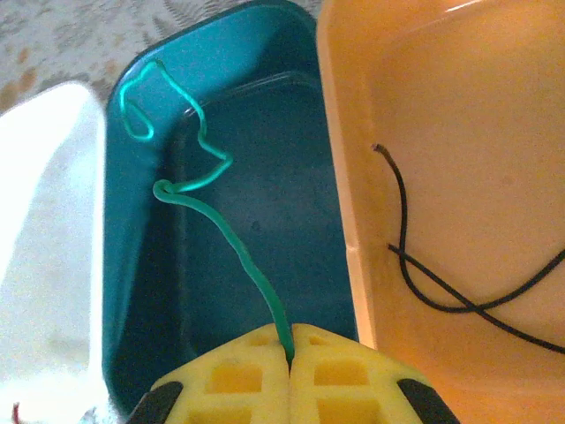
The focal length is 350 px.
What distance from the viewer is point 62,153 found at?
0.351 meters

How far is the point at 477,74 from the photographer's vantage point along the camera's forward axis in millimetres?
204

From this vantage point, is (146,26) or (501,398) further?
(146,26)

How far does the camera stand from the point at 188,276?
0.264 m

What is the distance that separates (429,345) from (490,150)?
0.116 metres

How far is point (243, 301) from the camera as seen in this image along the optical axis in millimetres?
244

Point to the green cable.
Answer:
[257,278]

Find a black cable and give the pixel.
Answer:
[403,222]

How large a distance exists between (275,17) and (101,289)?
19.6cm

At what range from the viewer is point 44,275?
329mm

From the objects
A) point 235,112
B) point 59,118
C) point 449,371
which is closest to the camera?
point 449,371

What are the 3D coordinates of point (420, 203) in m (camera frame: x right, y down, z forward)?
(0.081, -0.005, 0.205)

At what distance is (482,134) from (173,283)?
9.02 inches

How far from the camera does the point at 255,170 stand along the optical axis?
10.08 inches

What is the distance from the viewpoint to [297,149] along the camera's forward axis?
0.801 ft

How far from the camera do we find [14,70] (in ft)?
1.376

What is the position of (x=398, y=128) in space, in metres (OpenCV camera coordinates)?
(0.072, -0.053, 0.217)

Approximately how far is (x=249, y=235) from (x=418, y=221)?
11.5 cm

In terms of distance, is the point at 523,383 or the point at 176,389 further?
the point at 523,383
